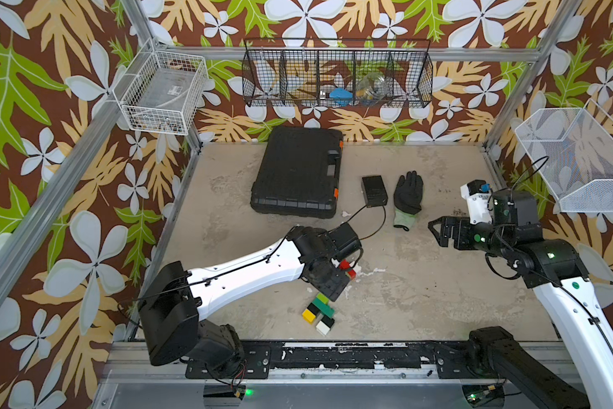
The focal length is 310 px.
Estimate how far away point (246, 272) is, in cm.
47.3
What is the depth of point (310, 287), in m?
0.871
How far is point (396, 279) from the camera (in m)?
0.889
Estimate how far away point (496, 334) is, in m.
0.668
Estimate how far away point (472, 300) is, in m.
0.851
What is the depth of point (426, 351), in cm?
77.0
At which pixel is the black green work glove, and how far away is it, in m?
(408, 195), 1.059 m
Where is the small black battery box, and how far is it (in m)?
(375, 195), 1.013 m
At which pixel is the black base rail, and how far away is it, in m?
(217, 360), 0.616 m
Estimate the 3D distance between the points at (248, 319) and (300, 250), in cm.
41.8
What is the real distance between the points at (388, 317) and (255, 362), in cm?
35.8
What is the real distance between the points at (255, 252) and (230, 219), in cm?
55.4
